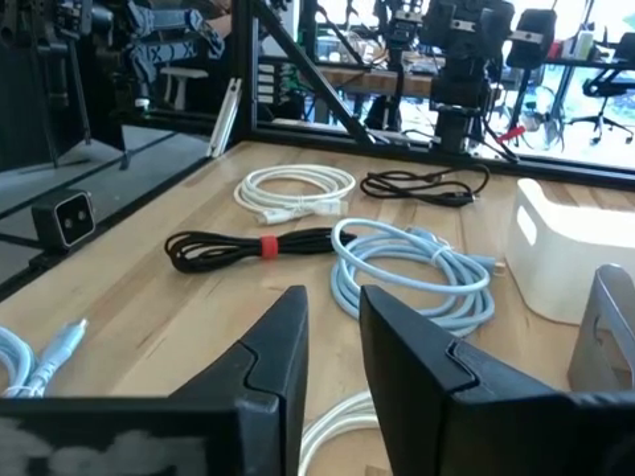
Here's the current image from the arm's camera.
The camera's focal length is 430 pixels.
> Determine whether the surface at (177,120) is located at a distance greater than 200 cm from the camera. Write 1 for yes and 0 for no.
0
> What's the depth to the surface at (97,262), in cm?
The surface at (97,262) sits about 39.4 cm away.
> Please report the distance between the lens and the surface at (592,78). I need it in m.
About 3.912 m.
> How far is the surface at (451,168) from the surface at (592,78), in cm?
413.6 cm or so.
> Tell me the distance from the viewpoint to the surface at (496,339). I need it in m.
Maybe 0.339 m.
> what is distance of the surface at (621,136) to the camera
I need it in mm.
Roughly 4003 mm.
